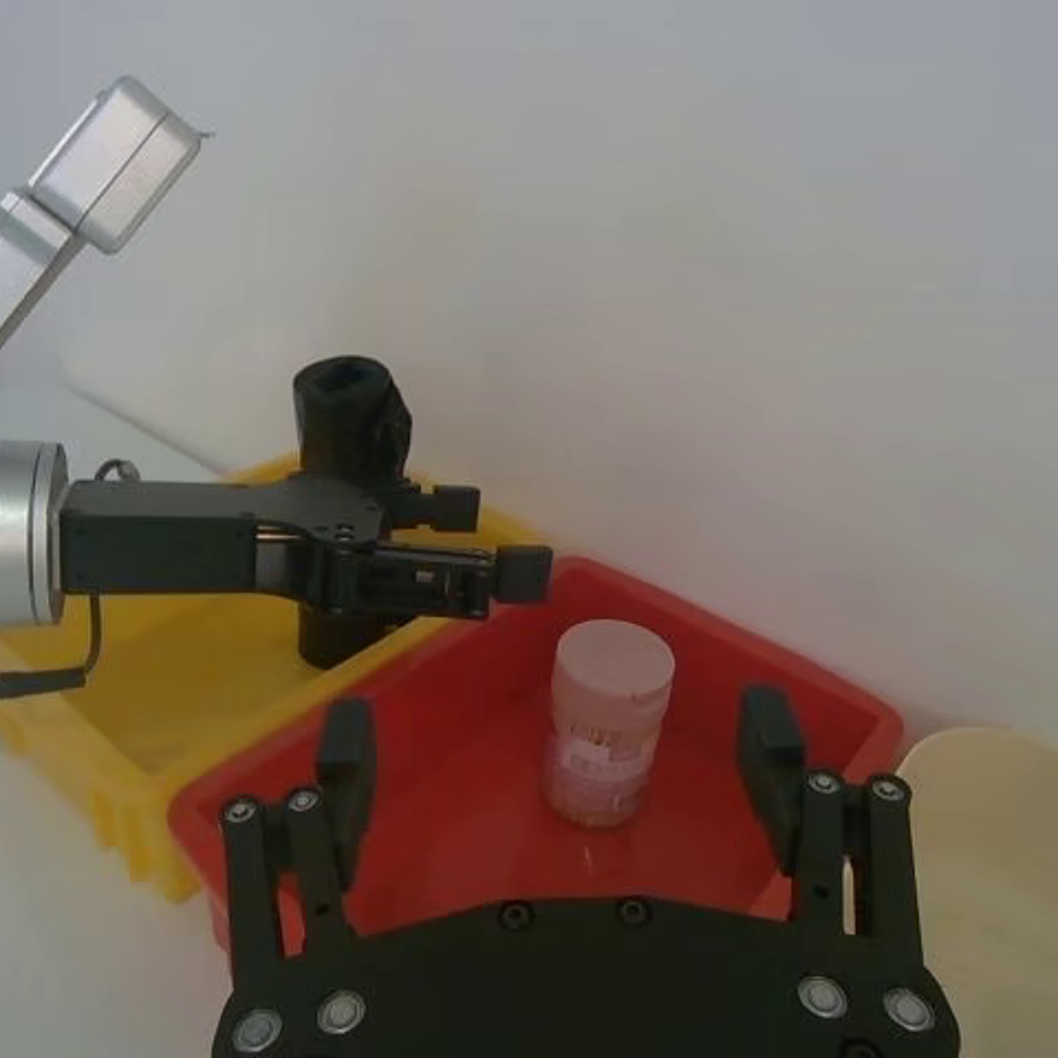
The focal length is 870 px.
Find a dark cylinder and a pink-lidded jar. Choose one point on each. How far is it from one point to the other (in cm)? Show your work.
Dark cylinder: at (353, 417), depth ≈ 37.3 cm
Pink-lidded jar: at (613, 673), depth ≈ 34.8 cm
Difference across the image ≈ 15.2 cm
Depth difference = 37.3 - 34.8 = 2.5 cm
Distance = √(difference across the image² + depth difference²) = √(15.2² + 2.5²) = 15.4 cm
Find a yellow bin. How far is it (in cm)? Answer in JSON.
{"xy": [201, 673], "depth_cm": 44.0}
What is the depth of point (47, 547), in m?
0.24
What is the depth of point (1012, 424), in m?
0.32
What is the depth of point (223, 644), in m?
0.46
